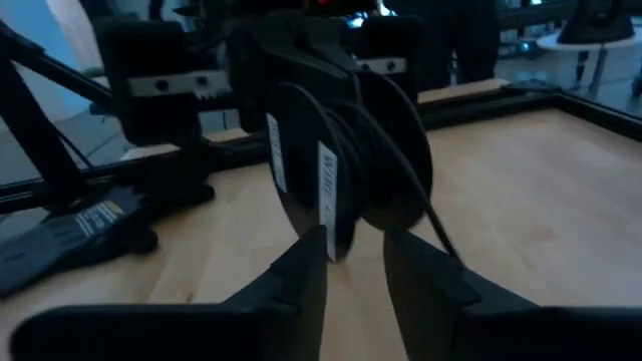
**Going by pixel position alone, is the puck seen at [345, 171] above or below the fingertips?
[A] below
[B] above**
B

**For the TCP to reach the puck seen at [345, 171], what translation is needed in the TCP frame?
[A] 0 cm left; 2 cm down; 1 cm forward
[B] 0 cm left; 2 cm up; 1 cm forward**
B

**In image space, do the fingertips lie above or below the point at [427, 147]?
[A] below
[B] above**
A

